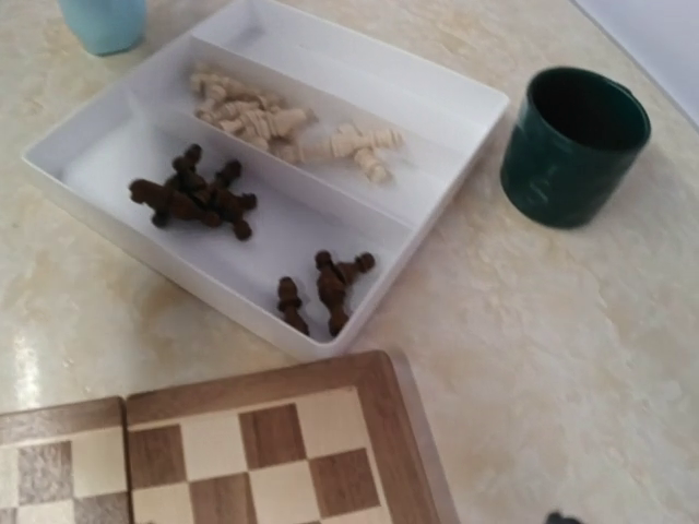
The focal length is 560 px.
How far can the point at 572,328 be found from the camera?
1.141 ft

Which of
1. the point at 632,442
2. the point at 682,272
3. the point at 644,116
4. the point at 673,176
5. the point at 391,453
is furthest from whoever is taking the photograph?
the point at 673,176

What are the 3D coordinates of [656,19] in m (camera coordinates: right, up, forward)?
(0.335, 0.261, 0.522)

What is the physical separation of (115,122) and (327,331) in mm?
250

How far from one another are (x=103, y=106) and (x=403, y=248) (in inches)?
10.24

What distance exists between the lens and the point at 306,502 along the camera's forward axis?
255 mm

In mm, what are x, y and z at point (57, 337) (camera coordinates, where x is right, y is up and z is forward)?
(-178, -47, 321)

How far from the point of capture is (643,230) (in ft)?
1.31

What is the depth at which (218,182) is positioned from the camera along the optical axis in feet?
1.25

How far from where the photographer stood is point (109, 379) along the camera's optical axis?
0.31m

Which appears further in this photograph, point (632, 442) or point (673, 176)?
point (673, 176)

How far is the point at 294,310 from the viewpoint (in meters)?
0.33

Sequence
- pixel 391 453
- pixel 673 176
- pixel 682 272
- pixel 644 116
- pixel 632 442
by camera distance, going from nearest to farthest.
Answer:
pixel 391 453, pixel 632 442, pixel 644 116, pixel 682 272, pixel 673 176

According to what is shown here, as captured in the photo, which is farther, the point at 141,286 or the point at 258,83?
the point at 258,83

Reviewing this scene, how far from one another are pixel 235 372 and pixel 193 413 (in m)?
0.05

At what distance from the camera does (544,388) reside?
0.32 meters

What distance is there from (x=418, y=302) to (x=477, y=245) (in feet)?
0.22

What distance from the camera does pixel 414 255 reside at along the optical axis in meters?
0.37

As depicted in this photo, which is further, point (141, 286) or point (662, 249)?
point (662, 249)

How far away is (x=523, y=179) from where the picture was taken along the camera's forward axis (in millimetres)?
376

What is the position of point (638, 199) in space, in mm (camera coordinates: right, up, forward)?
(238, 51, 419)

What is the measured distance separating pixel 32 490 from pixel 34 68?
1.314 ft

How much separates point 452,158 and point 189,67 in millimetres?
246
